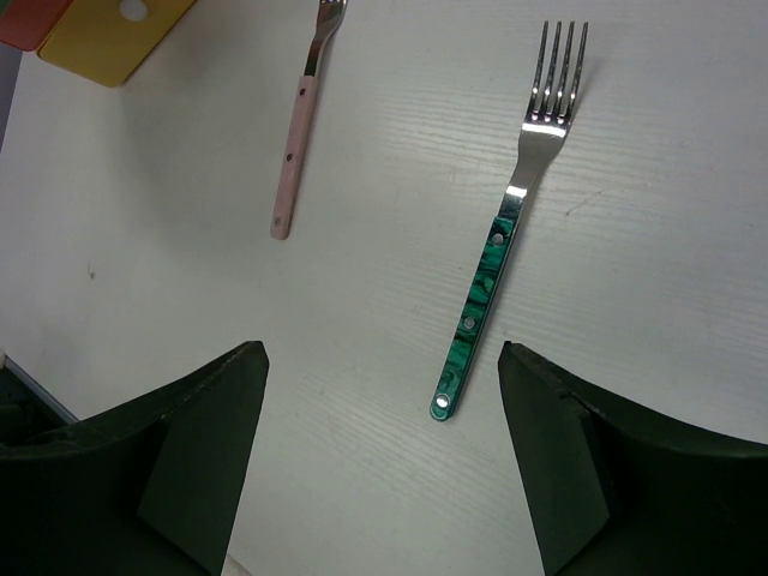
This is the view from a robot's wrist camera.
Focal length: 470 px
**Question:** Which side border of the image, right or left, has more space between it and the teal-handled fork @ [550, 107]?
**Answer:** left

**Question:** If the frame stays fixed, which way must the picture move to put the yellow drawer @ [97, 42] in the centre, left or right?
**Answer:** right

